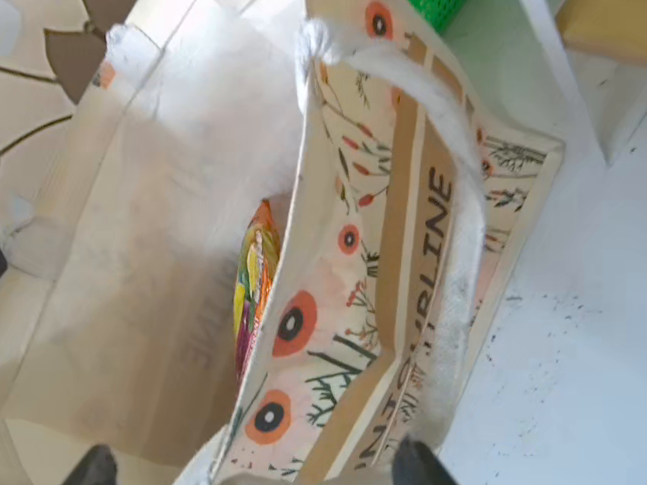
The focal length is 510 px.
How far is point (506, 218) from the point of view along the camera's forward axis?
421 millimetres

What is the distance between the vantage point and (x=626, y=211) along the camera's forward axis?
379 mm

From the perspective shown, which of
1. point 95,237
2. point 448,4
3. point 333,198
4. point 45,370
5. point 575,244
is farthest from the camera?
point 448,4

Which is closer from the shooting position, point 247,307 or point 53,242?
point 53,242

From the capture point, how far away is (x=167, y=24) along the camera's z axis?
0.319 metres

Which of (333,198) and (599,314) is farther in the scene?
(599,314)

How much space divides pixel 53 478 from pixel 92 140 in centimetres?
19.5

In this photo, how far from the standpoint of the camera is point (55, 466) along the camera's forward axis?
26.9 centimetres

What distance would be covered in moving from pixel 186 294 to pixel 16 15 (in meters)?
0.315

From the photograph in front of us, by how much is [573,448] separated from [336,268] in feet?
0.828

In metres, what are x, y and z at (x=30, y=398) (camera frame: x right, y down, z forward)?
(-0.168, 0.083, 0.284)

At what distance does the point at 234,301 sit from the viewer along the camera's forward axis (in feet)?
1.348

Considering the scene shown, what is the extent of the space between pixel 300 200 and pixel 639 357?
0.282 m

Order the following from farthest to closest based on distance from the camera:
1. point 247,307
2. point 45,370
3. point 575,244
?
point 575,244 > point 247,307 > point 45,370

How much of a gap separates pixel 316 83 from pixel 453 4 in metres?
0.356

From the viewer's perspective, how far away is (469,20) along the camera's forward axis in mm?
493

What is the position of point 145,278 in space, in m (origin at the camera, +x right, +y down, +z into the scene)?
(-0.130, 0.024, 0.362)

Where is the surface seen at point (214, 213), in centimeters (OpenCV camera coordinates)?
(-8.9, -2.3, 40.7)

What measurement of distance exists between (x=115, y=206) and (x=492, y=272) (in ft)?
0.940

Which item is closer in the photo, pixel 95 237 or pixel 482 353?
pixel 95 237

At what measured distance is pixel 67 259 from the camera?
1.016ft

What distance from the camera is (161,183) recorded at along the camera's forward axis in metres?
0.373

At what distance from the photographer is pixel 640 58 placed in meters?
0.243
